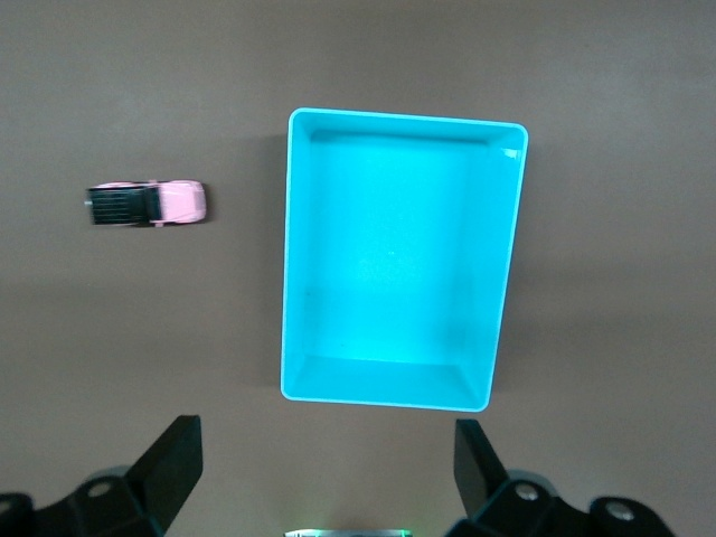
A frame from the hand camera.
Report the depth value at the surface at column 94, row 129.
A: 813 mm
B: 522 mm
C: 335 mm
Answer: B
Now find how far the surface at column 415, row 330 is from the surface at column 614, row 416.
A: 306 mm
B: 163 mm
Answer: A
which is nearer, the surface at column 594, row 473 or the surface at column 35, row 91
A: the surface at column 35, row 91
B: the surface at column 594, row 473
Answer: A
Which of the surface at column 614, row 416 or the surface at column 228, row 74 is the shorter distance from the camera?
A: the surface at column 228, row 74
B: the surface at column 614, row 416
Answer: A
